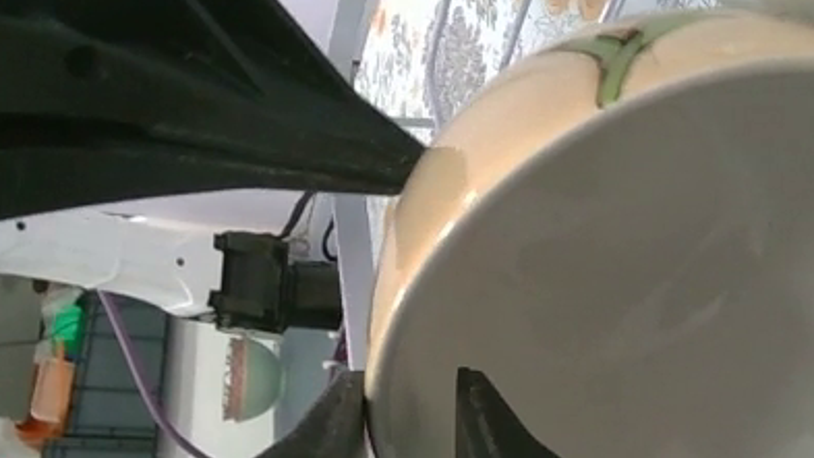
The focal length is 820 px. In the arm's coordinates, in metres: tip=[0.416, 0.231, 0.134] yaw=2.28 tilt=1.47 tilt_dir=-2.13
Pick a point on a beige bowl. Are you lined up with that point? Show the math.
Beige bowl: at (690, 293)
Where the gripper would land if it went straight down: (430, 386)
Gap right in the image ≈ -0.003 m
Gap up in the image ≈ 0.027 m
Image right, in the arm's axes = (cos(yaw), sin(yaw)) = (cos(2.28), sin(2.28)) = (-0.651, 0.759)
Image up, in the arm's axes = (-sin(yaw), cos(yaw)) = (-0.759, -0.651)
Move = gap right × image right + gap up × image up = -0.003 × (-0.651, 0.759) + 0.027 × (-0.759, -0.651) = (-0.019, -0.020) m
New position = tip + move = (0.416, 0.231) + (-0.019, -0.020) = (0.397, 0.211) m
Length of the move = √((-0.019)² + (-0.020)²) = 0.028 m
Lined up (within 0.02 m)? 0.028 ≥ 0.02, so no
